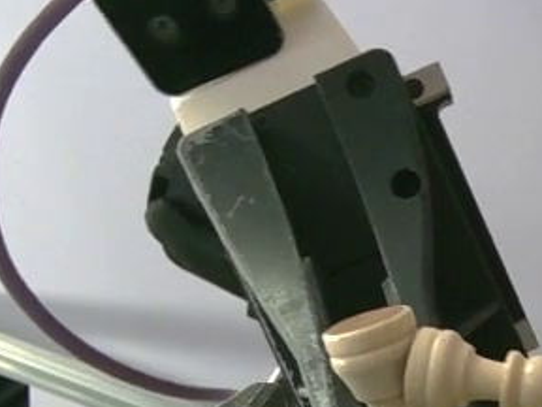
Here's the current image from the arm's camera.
pixel (x=46, y=255) further from lens than pixel (x=450, y=191) Answer: Yep.
Depth of pixel (x=46, y=406) minus depth of pixel (x=305, y=221)? Tell me briefly. Answer: 32.4 inches, approximately.
Pixel (x=375, y=61) and pixel (x=326, y=40): how much farther off is the second one? Tell me briefly. Answer: 1.3 inches more distance.
Straight-line distance, pixel (x=46, y=255) to pixel (x=326, y=40)? Tell me briefly. Answer: The distance is about 28.6 inches.
Could you estimate how far pixel (x=100, y=298) is from the camera? Tell me briefly. Answer: It's roughly 36.3 inches from the lens.
Based on this photo, what's the distance between pixel (x=450, y=191) and pixel (x=100, y=298)? Tell me briefly. Answer: I get 29.1 inches.
Could you work out the distance between pixel (x=305, y=221) and pixel (x=46, y=406)? Tell me briefly. Answer: About 35.5 inches.
